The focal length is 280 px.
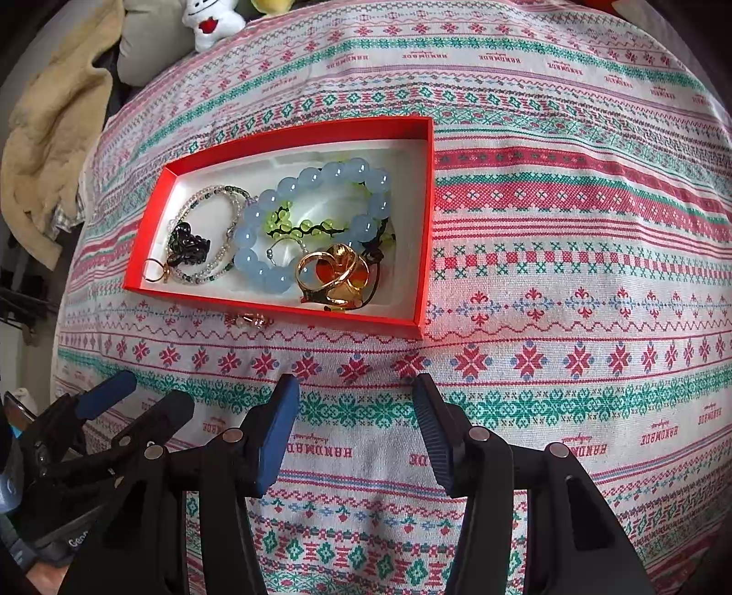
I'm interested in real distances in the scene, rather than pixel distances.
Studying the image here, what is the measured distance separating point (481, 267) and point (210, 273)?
0.159 metres

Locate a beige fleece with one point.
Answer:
(55, 137)

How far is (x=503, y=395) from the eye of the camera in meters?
0.127

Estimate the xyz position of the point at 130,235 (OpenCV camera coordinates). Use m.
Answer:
(-0.256, -0.083, 0.231)

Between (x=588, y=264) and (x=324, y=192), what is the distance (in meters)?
0.159

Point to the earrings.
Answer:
(251, 320)

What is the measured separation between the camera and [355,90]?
0.191 m

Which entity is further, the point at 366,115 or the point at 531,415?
the point at 366,115

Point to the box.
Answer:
(425, 228)

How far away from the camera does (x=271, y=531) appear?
5.43 inches

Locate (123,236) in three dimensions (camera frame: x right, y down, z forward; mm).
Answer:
(-276, -85, 237)

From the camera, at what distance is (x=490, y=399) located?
12.8 cm

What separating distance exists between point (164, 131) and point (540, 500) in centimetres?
51.4

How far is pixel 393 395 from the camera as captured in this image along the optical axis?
14.3 cm

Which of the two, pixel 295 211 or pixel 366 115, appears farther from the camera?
pixel 366 115

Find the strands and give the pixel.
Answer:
(214, 228)

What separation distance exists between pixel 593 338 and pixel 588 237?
6.4 cm

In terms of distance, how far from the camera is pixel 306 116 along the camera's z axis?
0.191 m

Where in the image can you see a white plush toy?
(211, 20)

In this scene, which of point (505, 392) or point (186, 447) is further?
point (186, 447)

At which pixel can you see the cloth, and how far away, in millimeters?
[571,274], 130 millimeters

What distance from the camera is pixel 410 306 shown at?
11.8cm

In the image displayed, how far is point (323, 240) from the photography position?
5.31 inches
